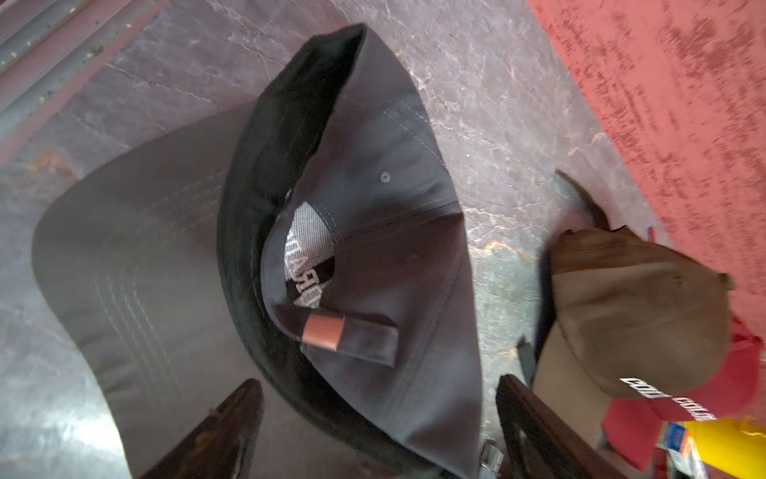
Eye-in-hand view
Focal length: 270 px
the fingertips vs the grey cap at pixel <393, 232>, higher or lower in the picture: lower
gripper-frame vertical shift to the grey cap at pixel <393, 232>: 0.7 cm up
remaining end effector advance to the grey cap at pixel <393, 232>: 10.4 cm
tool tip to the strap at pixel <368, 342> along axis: 3.8 cm
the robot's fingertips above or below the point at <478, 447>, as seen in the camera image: above
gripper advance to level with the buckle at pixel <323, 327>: 4.5 cm
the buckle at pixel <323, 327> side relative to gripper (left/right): left
